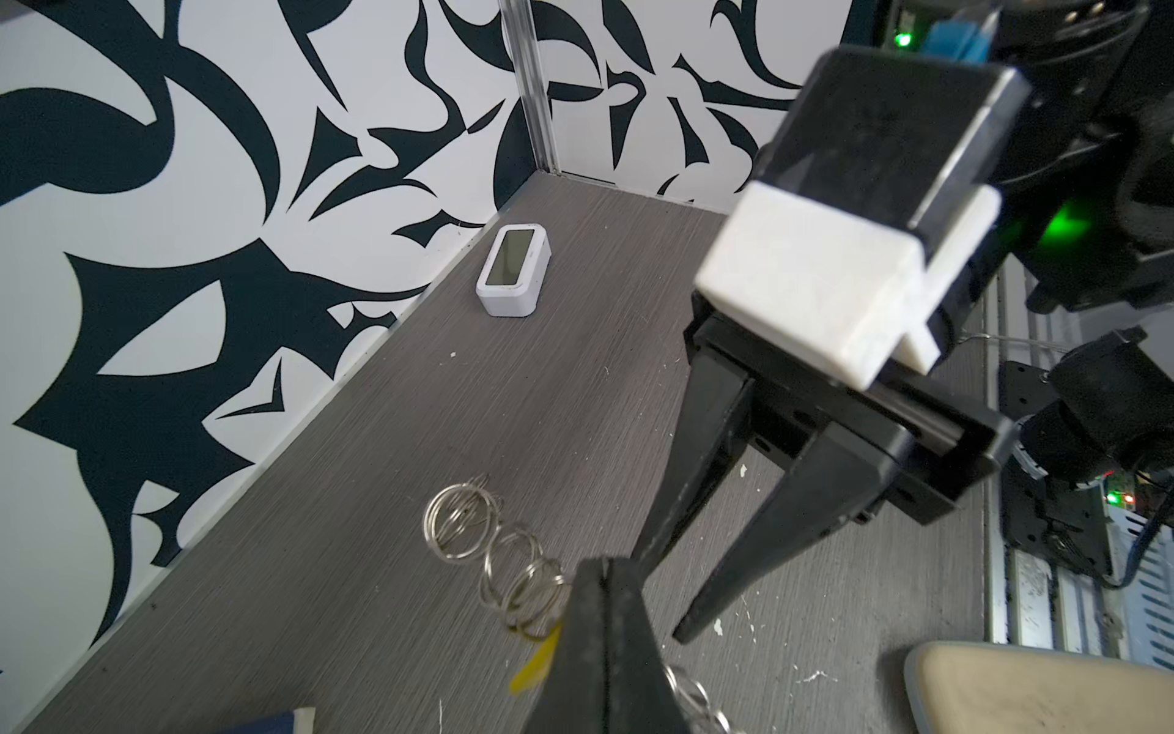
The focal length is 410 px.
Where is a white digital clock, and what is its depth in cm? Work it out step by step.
Location: (511, 273)
Edges: (500, 315), (526, 224)
Size in the image = √((526 − 500)² + (315 − 224)²) = 95 px
True size ≈ 14.2 cm
Depth = focal length × true size ÷ size in the image = 410 × 14.2 ÷ 95 = 61.3 cm
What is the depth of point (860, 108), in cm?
6.6
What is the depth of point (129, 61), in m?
0.334
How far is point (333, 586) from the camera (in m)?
0.404
